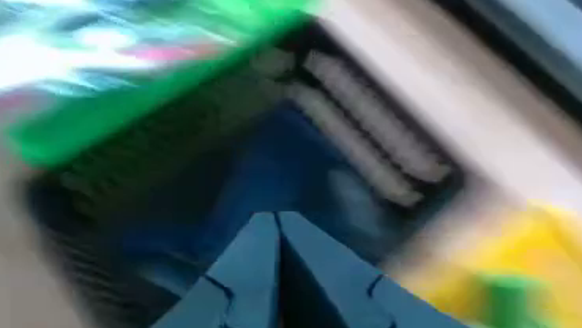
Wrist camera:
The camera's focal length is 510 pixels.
The point at (x=401, y=242) is farther from the camera than the point at (x=532, y=319) by 33 mm.
Looking through the camera, the point at (x=81, y=101) is about 190 mm away.
As far as I can tell, the point at (x=103, y=145) is 197 mm from the camera.
The distance of the point at (x=401, y=242) from the point at (x=40, y=117) is about 155 mm.
The camera sees the point at (x=208, y=284) at a depth of 71 mm.
The depth of the point at (x=388, y=306) is 67 mm.
